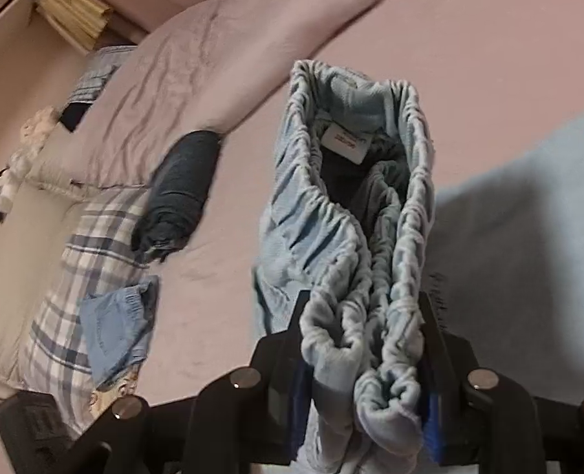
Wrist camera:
Distance between the point at (68, 292) and the surface at (160, 101) please
(in cm) No need to be exact.

56 centimeters

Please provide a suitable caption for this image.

Gripper holding a gathered garment above a bed

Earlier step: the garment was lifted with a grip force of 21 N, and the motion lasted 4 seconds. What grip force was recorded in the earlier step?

The recorded grip force was 21 N.

The blue garment at (117, 324) is it farther from camera than the point at (68, 292)? (Y/N)

N

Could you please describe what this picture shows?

A black gripper holds a bunched, light blue garment with a visible label over a pink surface, with other folded and rolled fabrics to the left.

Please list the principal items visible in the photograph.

Gathered light blue garment, folded and rolled clothing, plaid fabric, pink bedding, black gripper

Guess how far the surface at (196, 90) is from the lens. (in cm) No need to be exact.

93 centimeters

